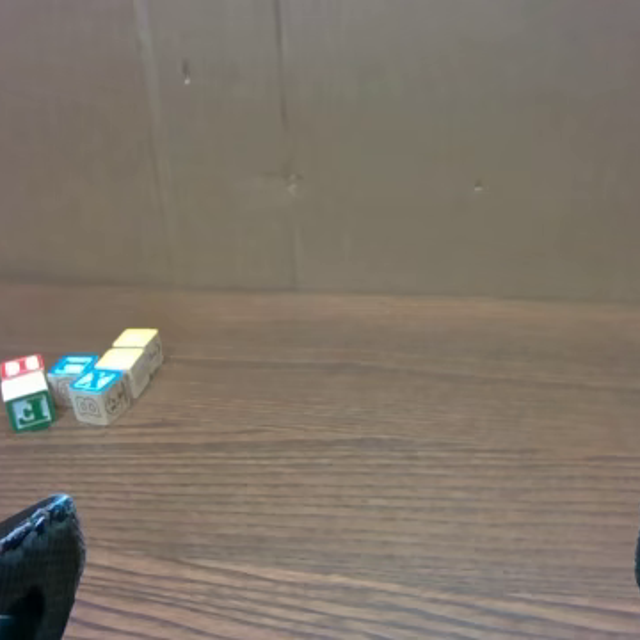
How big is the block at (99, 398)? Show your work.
Physical size ≈ 4.3 cm
Edges: (94, 368), (105, 424)
Size in pixels = sqrt((105 - 94)^2 + (424 - 368)^2) = 57 px
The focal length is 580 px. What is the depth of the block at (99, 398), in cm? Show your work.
Depth = focal length * physical size / size in pixels = 580 * 4.3 / 57 = 43.8 cm
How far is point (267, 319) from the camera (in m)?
0.593
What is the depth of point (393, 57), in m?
0.535
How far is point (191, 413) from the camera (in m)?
0.445
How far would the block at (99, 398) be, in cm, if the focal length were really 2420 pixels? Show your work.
Depth = focal length * physical size / size in pixels = 2420 * 4.3 / 57 = 182.6 cm
